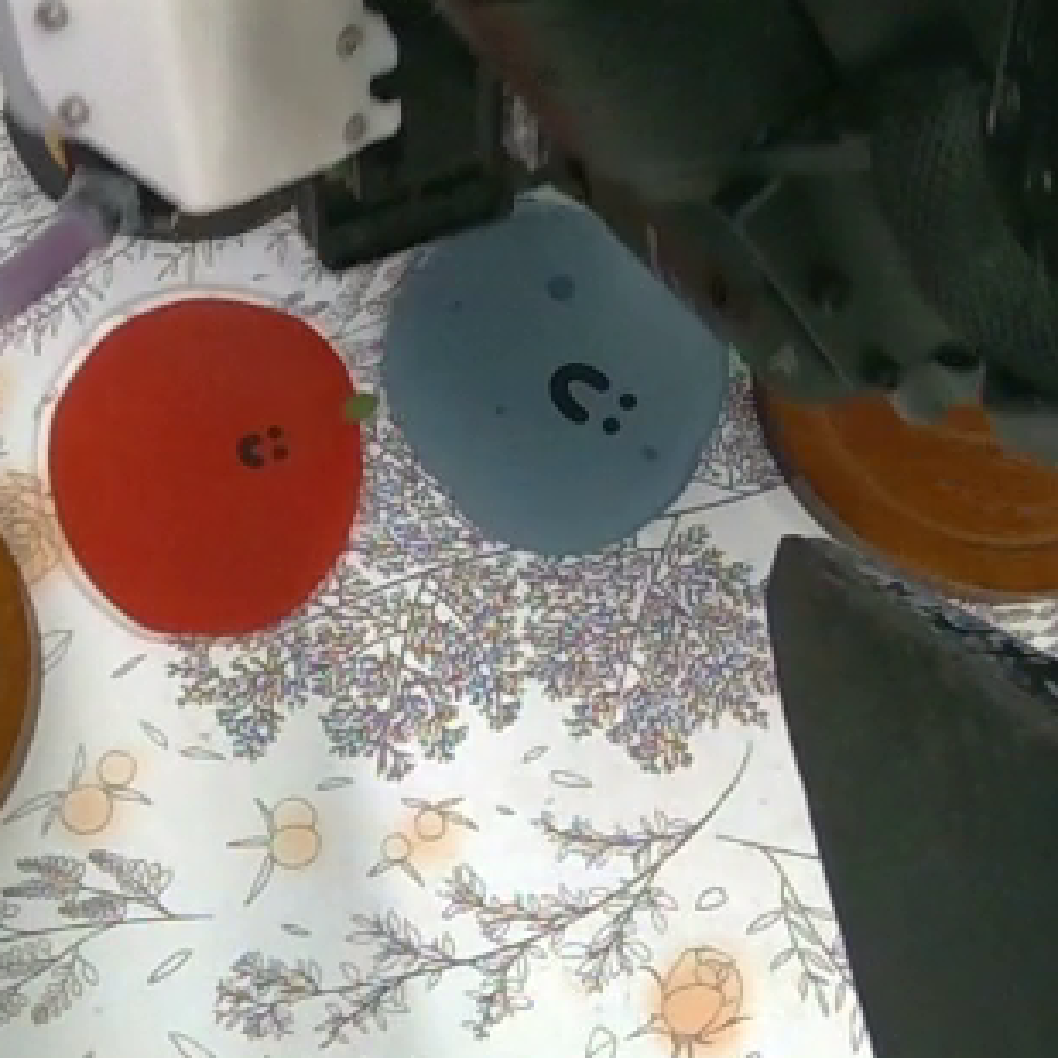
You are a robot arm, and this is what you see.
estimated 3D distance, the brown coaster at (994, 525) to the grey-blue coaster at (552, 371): 10.8 cm
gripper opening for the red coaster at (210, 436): 7.6 cm
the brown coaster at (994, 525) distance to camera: 34.0 cm
